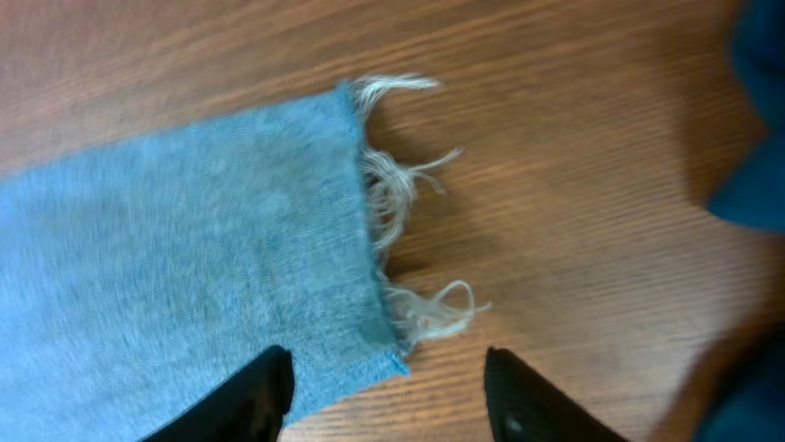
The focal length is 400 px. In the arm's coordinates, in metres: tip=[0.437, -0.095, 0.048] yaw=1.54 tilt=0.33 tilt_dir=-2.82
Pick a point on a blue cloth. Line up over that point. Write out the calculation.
Blue cloth: pixel (187, 253)
Going straight down, the gripper lands at: (406, 294)
Error right in the image: about -0.089 m
Error up in the image: about 0.012 m
Image right, in the arm's axes = (cos(yaw), sin(yaw)) = (cos(1.54), sin(1.54)) = (0.031, 1.000)
Image up, in the arm's axes = (-sin(yaw), cos(yaw)) = (-1.000, 0.031)
Move = error right * image right + error up * image up = -0.089 * (0.031, 1.000) + 0.012 * (-1.000, 0.031) = (-0.015, -0.089) m
New position = tip + move = (0.437, -0.095) + (-0.015, -0.089) = (0.422, -0.184) m
Length of the move = sqrt((-0.015)^2 + (-0.089)^2) = 0.090 m
Lined up already (within 0.02 m)? 0.090 >= 0.02, so no
